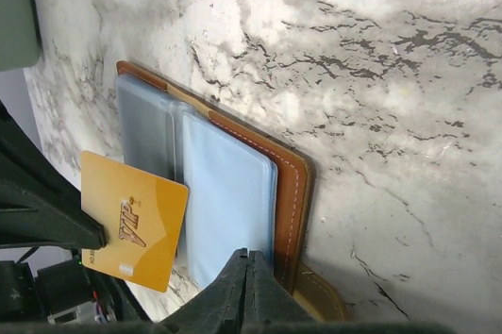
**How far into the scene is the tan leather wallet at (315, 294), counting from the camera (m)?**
About 0.135 m.

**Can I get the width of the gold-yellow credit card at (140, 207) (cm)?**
About 5.4 cm.

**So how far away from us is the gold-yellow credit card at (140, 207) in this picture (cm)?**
About 18.9 cm.

